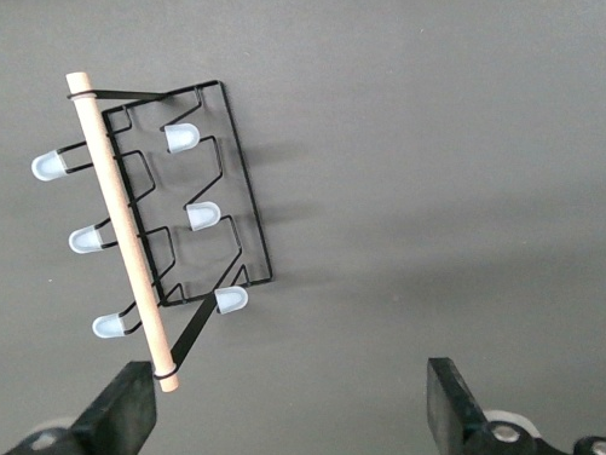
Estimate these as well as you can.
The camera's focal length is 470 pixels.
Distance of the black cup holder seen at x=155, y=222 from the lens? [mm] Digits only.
530

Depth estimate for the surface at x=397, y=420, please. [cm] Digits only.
57.4

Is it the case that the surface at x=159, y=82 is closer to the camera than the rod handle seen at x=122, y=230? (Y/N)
N

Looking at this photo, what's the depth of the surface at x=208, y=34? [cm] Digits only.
47.9

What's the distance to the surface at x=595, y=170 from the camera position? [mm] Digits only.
490

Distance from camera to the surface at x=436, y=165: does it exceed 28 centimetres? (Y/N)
Y

